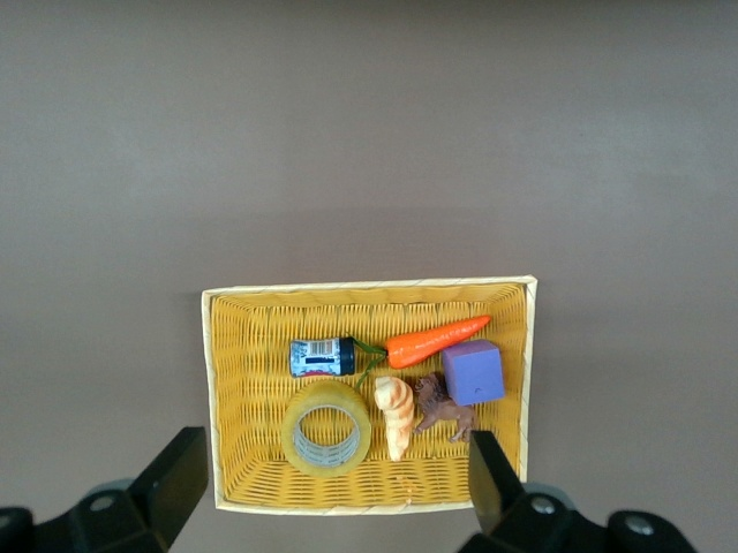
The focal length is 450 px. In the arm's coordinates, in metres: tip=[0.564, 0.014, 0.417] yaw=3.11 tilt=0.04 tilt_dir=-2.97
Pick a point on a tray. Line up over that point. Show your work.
Tray: at (369, 286)
Going straight down, the gripper lands at: (346, 295)
Error right in the picture: about 0.027 m
Error up in the picture: about 0.013 m
Picture right, in the arm's axes = (cos(yaw), sin(yaw)) = (cos(3.11), sin(3.11)) = (-1.000, 0.032)
Picture up, in the arm's axes = (-sin(yaw), cos(yaw)) = (-0.032, -1.000)
Move = error right * picture right + error up * picture up = 0.027 * (-1.000, 0.032) + 0.013 * (-0.032, -1.000) = (-0.027, -0.012) m
Goal = tip + move = (0.564, 0.014) + (-0.027, -0.012) = (0.537, 0.002) m
Length of the move = sqrt((-0.027)^2 + (-0.012)^2) = 0.030 m
Lined up before moving (within 0.02 m)? 0.030 >= 0.02, so no
